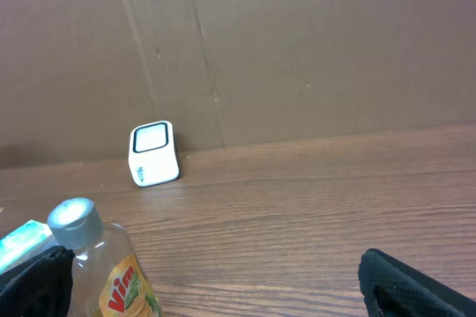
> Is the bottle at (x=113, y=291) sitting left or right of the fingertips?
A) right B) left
B
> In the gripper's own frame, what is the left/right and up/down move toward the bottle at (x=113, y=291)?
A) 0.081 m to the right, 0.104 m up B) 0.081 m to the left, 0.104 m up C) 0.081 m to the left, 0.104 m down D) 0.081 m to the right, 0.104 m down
C
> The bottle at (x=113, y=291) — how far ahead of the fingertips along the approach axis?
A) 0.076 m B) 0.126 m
A
